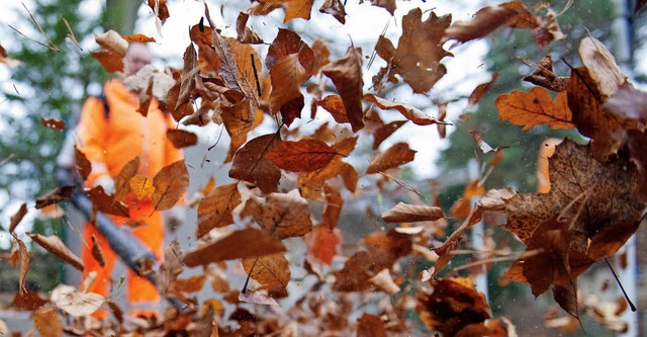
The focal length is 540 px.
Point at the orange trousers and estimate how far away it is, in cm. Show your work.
Pixel: (132, 281)
Edge pixels: (105, 317), (140, 200)
Apparent span = sqrt((140 - 105)**2 + (317 - 200)**2) = 122 px
Actual span ~ 75.7 cm
Distance = focal length * actual span / apparent span = 540 * 75.7 / 122 = 335.1 cm
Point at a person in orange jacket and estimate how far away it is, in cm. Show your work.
Pixel: (110, 159)
Edge pixels: (130, 313), (132, 44)
Apparent span = sqrt((132 - 130)**2 + (313 - 44)**2) = 269 px
Actual span ~ 168.6 cm
Distance = focal length * actual span / apparent span = 540 * 168.6 / 269 = 338.5 cm
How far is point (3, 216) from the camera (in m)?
3.10
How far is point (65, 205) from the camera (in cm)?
307.0
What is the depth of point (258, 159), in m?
2.14
